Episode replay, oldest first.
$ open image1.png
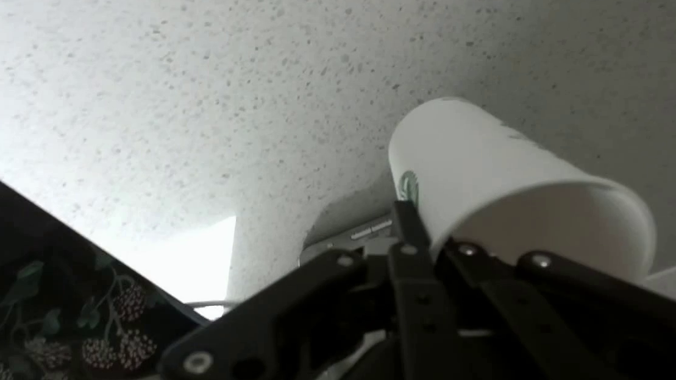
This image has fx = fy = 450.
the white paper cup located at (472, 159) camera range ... 0.149 m.
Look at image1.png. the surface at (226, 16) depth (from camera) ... 0.288 m.
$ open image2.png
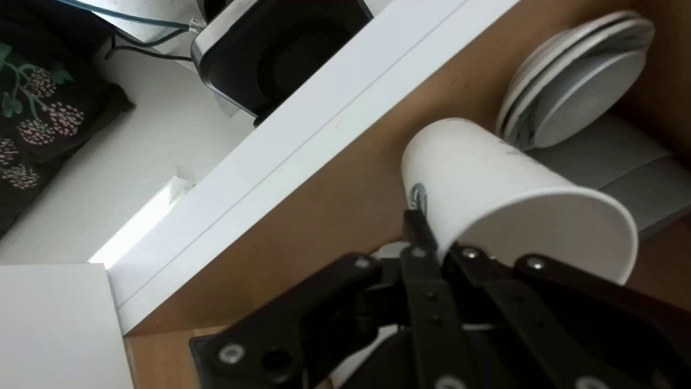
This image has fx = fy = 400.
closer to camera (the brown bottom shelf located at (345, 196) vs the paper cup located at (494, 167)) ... The paper cup.
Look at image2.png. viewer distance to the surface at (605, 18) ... 0.209 m.
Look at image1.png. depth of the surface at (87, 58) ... 0.297 m.
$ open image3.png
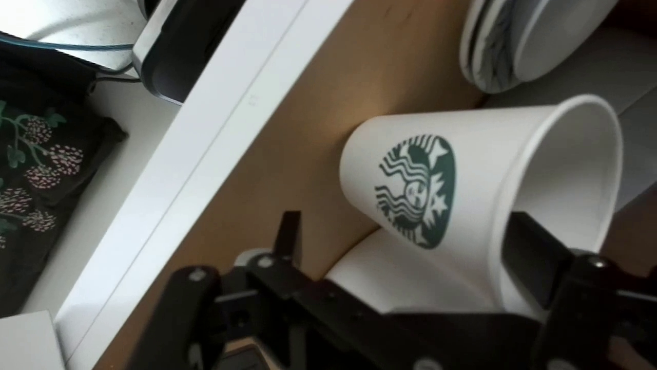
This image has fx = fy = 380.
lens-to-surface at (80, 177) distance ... 0.900 m.
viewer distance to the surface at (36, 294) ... 1.060 m.
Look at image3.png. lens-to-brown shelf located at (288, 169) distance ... 0.208 m.
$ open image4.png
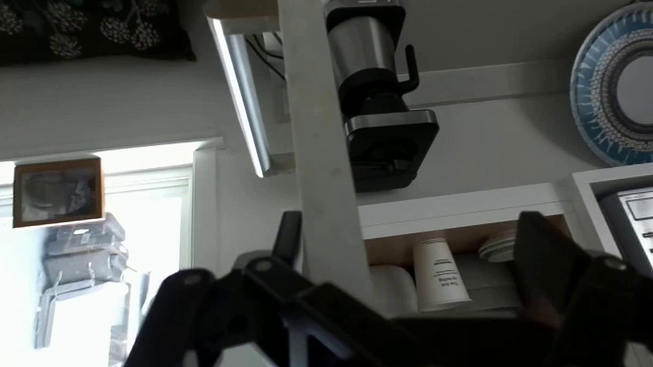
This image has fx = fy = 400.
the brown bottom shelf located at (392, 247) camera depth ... 0.602 m.
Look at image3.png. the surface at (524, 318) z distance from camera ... 0.094 m.
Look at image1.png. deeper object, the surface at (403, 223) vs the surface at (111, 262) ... The surface at (111, 262).
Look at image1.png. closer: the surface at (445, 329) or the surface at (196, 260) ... The surface at (445, 329).
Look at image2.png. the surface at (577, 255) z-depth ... 0.176 m.
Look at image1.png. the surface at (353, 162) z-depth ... 0.374 m.
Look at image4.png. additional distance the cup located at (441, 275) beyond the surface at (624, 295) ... 0.473 m.
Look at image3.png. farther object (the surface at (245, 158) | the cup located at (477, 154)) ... The surface at (245, 158).
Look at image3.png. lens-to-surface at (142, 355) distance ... 0.080 m.
